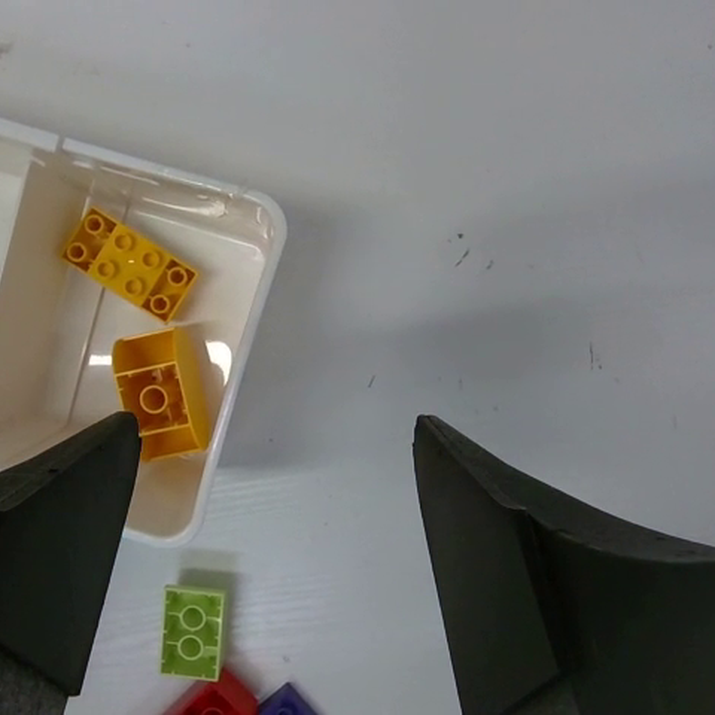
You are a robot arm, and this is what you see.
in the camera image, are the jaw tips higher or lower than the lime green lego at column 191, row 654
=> higher
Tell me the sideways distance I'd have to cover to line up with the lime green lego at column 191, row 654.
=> 4.9 centimeters left
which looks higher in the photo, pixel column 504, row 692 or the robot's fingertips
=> the robot's fingertips
